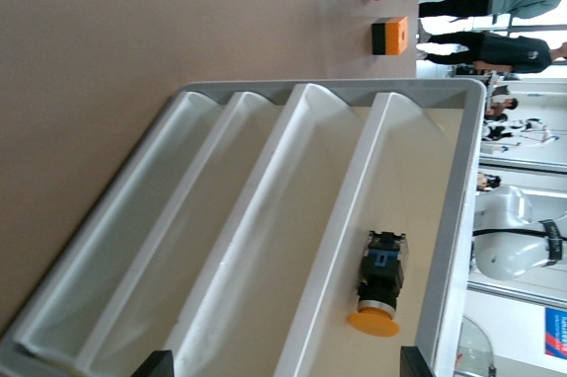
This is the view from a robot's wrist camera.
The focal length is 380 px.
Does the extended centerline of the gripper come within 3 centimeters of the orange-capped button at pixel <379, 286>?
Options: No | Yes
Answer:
No
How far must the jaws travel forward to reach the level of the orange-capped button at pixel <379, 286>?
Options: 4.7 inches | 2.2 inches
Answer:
4.7 inches
